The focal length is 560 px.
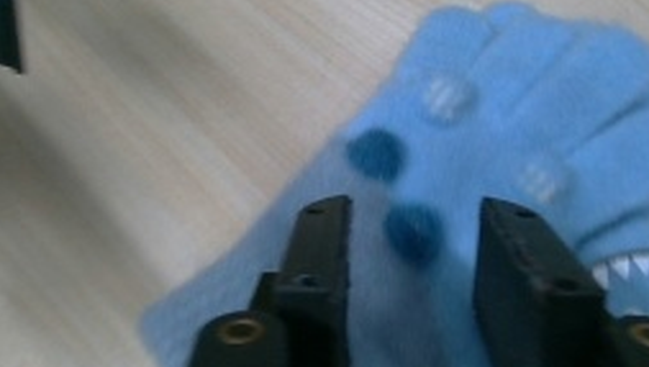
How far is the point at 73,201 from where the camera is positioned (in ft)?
0.559

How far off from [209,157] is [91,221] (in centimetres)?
3.9

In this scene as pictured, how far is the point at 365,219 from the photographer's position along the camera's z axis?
0.376ft

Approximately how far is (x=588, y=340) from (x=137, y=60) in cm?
16.0

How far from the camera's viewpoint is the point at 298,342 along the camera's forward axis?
7.3 cm

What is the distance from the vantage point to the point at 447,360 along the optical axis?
103 mm

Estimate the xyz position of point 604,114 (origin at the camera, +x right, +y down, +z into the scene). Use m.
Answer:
(0.066, -0.016, 0.128)

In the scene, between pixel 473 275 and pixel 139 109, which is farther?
pixel 139 109

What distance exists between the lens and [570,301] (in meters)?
0.067

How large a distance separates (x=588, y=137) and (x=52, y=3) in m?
0.179

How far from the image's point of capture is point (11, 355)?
6.19 inches

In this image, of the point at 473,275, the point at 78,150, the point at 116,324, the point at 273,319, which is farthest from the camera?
the point at 78,150

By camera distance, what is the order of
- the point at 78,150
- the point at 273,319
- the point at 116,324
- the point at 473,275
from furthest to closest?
the point at 78,150 → the point at 116,324 → the point at 473,275 → the point at 273,319

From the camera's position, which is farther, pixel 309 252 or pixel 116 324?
pixel 116 324

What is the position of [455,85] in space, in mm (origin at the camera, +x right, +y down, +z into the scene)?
(31, -23, 130)

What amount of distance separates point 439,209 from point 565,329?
5.4 cm

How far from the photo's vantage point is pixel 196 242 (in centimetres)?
15.7

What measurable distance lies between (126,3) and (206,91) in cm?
4.8

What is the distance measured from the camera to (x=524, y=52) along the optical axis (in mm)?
136

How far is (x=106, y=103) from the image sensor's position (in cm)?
18.0

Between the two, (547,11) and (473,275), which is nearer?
(473,275)

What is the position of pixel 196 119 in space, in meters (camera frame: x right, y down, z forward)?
(-0.038, -0.019, 0.171)

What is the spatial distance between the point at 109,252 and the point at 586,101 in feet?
0.436
